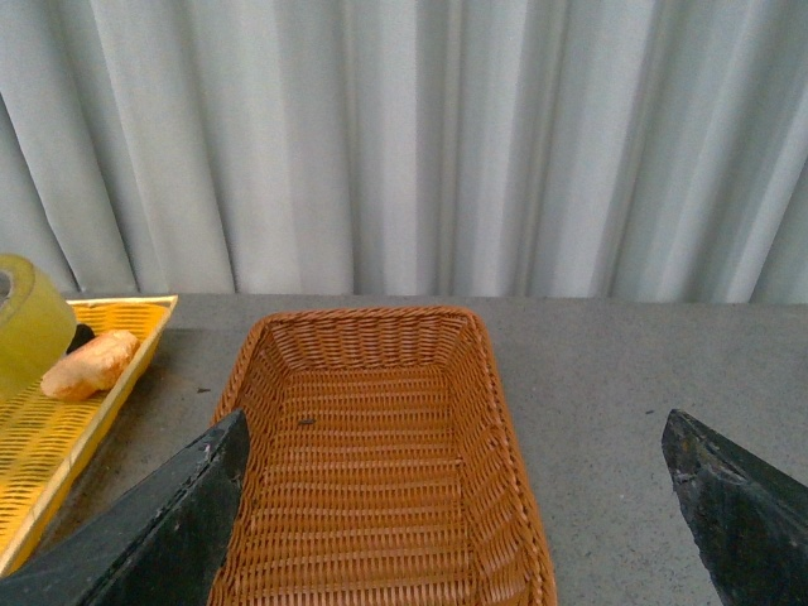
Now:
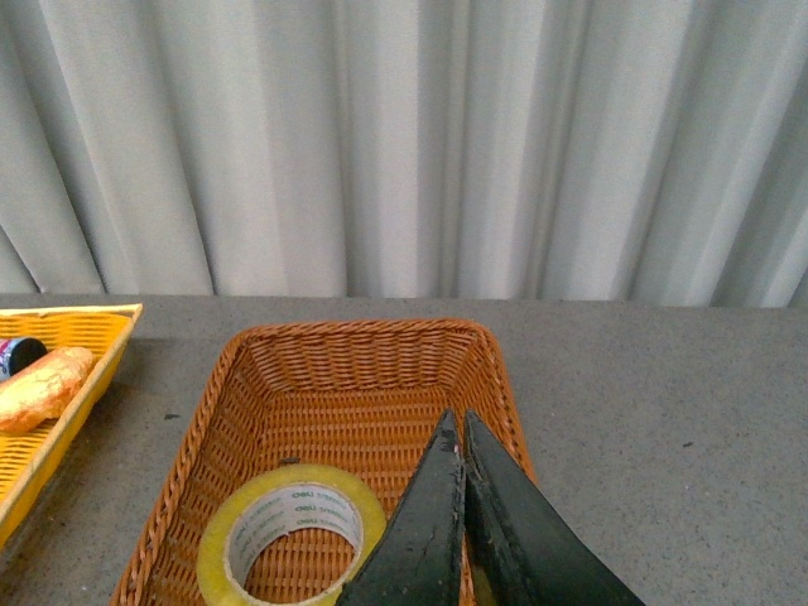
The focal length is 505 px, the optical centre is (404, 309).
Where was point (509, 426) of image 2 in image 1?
[492, 388]
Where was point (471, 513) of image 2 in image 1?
on the gripper
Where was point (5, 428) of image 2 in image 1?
[65, 396]
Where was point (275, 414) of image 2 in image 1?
[293, 387]
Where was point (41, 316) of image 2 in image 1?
[89, 306]
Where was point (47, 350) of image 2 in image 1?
[95, 335]
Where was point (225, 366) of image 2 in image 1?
[252, 344]
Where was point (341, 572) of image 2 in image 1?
[351, 504]
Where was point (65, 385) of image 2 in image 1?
[115, 360]
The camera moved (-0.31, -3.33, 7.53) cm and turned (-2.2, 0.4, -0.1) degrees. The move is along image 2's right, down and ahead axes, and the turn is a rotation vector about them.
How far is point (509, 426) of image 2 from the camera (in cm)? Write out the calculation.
In image 1: (492, 388)
Lens distortion: small
Without the rotation = (492, 388) rotated by (2.2, -0.4, 0.1) degrees = (488, 368)
Disparity in y = 368 - 426 = -58 px
Pixels from centre = 368 - 309 = 59 px
Depth = (focal length · move down - pixels from centre · move ahead) / disparity = (505 · (-3.33) - 59 · 7.53) / (-58) = (-1681.65 - 444.27) / (-58) = -2125.92 / (-58) = 36.7 cm
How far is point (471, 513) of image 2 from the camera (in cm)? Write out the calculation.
In image 1: it moves with the camera, so can't triangulate
Estimated depth ≈ 8.1 cm
